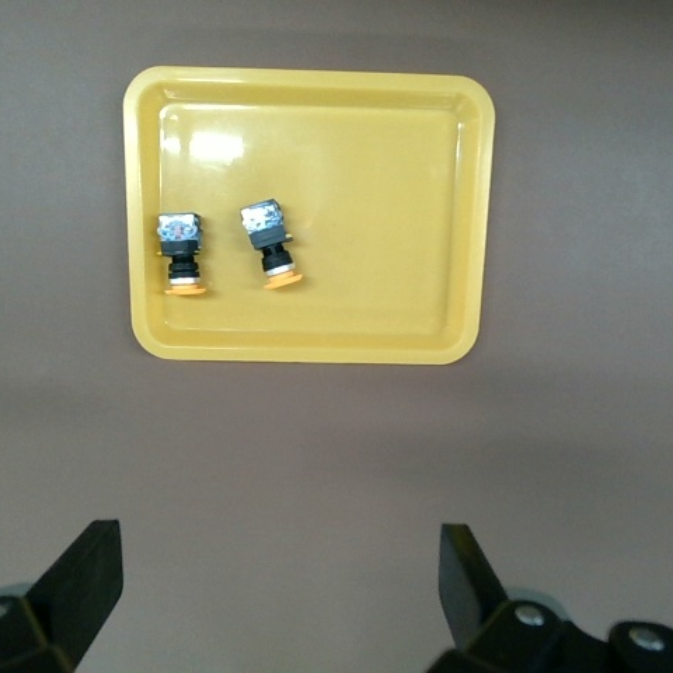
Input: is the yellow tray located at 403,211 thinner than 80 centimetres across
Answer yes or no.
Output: Yes.
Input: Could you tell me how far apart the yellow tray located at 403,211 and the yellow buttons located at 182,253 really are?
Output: 21.4 centimetres.
